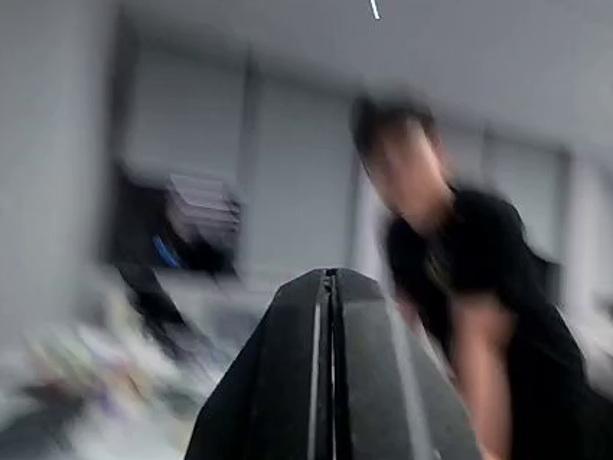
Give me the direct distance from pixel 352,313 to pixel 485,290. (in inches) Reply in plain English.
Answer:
Pixel 352,313 and pixel 485,290 are 35.8 in apart.
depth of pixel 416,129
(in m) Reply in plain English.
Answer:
Seen from the camera, pixel 416,129 lies at a depth of 0.877 m.
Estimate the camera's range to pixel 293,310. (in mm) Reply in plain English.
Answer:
Pixel 293,310 lies at roughly 77 mm from the camera.
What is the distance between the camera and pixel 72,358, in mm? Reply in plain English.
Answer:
Relative to the camera, pixel 72,358 sits at a depth of 1037 mm.
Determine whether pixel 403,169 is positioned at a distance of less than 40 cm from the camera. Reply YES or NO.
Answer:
NO.
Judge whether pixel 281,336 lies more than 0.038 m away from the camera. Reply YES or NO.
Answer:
YES.
